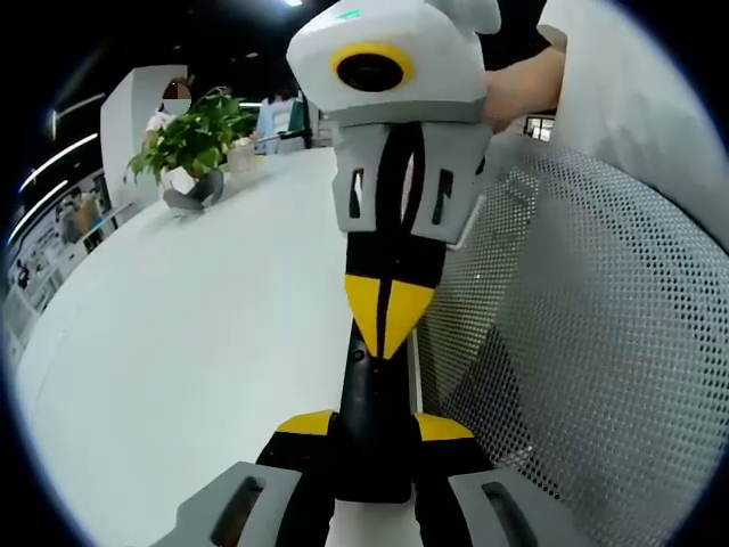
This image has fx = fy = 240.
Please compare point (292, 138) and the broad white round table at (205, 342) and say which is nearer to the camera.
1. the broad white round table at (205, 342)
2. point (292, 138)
1
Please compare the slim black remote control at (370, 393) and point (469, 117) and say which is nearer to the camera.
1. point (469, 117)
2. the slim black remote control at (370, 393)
1
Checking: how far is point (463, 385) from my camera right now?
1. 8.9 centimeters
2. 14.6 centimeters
2
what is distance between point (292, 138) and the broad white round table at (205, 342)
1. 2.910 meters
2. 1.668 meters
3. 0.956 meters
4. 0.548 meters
2
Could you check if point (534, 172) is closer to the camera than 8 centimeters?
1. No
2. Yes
1
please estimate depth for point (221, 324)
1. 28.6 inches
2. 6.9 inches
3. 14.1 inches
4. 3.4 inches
2
